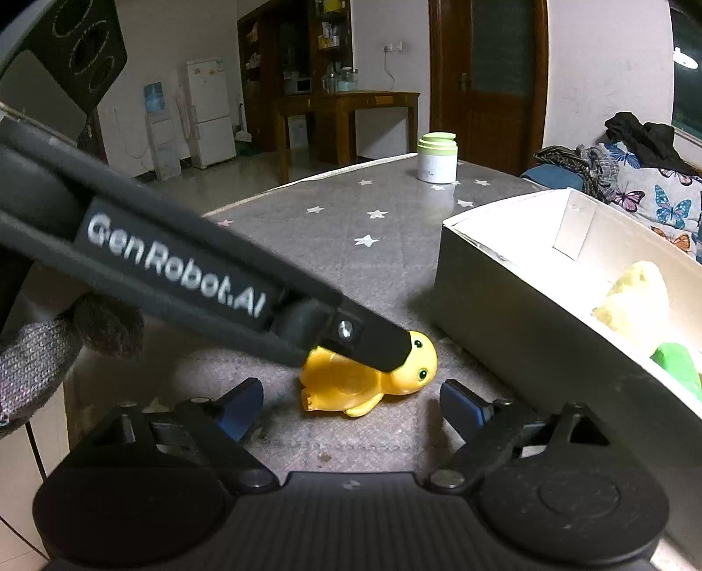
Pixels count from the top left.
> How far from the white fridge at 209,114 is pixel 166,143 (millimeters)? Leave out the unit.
662
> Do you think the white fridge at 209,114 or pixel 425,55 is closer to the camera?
pixel 425,55
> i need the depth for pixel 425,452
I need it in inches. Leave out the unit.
6
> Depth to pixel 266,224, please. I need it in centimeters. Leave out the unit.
36
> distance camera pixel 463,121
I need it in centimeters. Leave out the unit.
200
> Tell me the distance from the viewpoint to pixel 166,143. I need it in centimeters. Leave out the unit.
322
